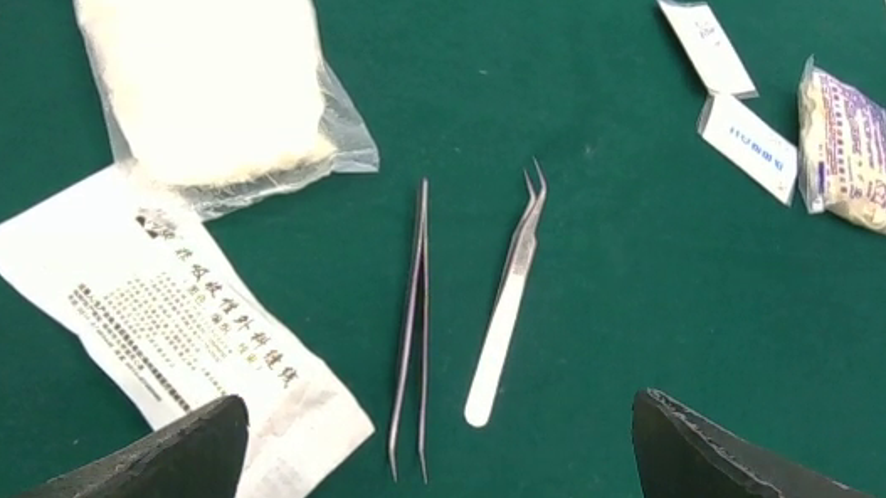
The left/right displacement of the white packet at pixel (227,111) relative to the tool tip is 8 centimetres to the left.
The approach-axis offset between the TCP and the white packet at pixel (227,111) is 12 centimetres.
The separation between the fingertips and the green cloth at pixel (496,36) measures 23 centimetres.
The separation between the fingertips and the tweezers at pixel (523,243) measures 15 centimetres.
